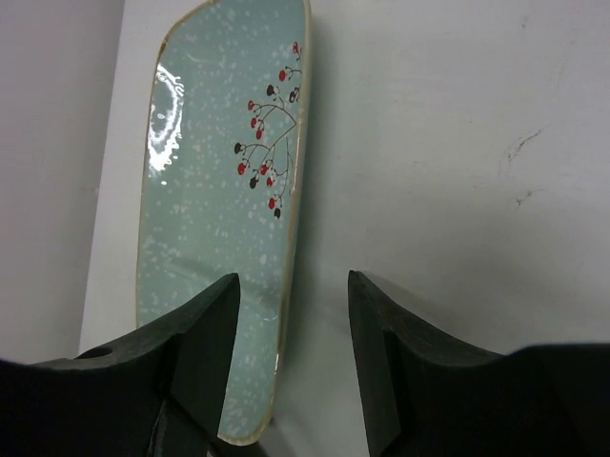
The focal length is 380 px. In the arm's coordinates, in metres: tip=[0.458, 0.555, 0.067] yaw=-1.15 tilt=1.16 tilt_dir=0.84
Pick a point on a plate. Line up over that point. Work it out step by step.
Plate: pixel (230, 95)
Where the gripper would land: (332, 279)
Gap right in the picture ≈ -0.057 m
Gap up in the picture ≈ 0.100 m
Picture right, in the arm's axes = (cos(yaw), sin(yaw)) = (cos(-1.15), sin(-1.15)) = (0.408, -0.913)
Picture up, in the arm's axes = (-sin(yaw), cos(yaw)) = (0.913, 0.408)
Move = gap right × picture right + gap up × picture up = -0.057 × (0.408, -0.913) + 0.100 × (0.913, 0.408) = (0.068, 0.093) m
Goal = tip + move = (0.458, 0.555) + (0.068, 0.093) = (0.526, 0.648) m
Length of the move = √(0.068² + 0.093²) = 0.115 m
Lined up already (within 0.02 m)? 0.115 ≥ 0.02, so no
